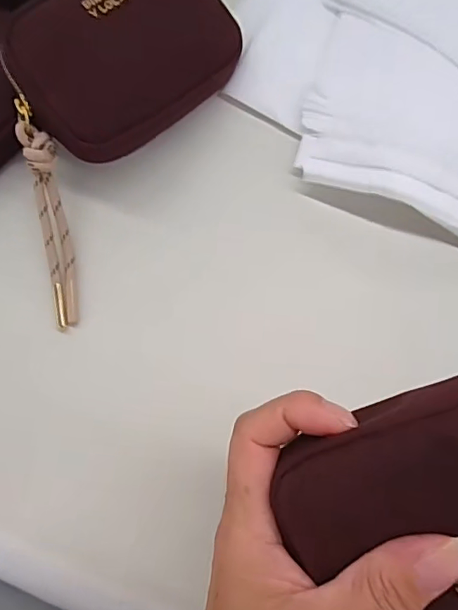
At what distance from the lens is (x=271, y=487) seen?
171 mm

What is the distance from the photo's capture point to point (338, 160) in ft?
0.91

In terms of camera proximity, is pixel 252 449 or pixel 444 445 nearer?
pixel 444 445

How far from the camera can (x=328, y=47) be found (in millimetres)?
293

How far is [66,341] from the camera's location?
10.97 inches

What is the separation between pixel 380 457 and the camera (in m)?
0.16

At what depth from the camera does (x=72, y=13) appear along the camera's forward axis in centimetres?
26.0

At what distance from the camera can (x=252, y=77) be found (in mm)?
294

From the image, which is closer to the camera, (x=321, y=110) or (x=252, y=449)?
(x=252, y=449)

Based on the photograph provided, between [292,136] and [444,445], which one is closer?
[444,445]

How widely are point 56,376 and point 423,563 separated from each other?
8.20 inches

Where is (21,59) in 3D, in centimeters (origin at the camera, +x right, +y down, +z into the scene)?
(-10.2, -11.9, 25.6)

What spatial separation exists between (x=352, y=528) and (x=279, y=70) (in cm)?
24.2

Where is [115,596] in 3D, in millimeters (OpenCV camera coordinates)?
(-60, 156, 255)

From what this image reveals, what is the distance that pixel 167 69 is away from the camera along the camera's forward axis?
0.891 ft

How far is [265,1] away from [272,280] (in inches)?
6.22

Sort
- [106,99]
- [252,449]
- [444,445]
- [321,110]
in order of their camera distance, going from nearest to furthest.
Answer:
[444,445], [252,449], [106,99], [321,110]

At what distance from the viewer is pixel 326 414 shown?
168 mm

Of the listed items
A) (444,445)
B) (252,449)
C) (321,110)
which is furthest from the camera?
(321,110)

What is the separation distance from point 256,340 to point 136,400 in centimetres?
7.8

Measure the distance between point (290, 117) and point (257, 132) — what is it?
0.064ft

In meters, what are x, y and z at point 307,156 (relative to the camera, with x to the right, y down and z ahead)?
(0.042, -0.079, 0.281)
